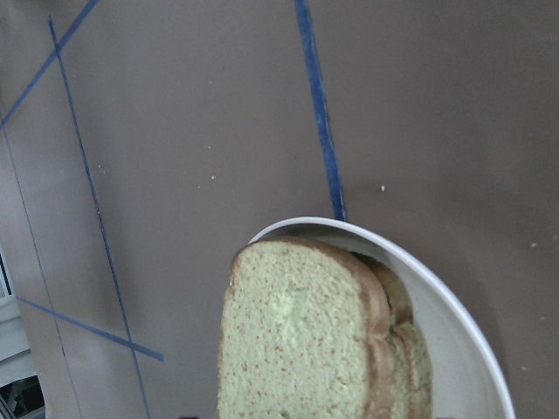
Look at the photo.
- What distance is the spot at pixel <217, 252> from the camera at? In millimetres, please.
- 351 mm
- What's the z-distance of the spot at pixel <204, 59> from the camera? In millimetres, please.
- 308 mm
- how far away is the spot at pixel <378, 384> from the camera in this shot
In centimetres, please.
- 18.1 cm
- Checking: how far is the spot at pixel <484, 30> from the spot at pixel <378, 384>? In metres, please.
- 0.161 m
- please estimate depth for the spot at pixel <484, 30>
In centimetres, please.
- 17.1 cm
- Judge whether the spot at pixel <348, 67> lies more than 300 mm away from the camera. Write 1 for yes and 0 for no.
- 0
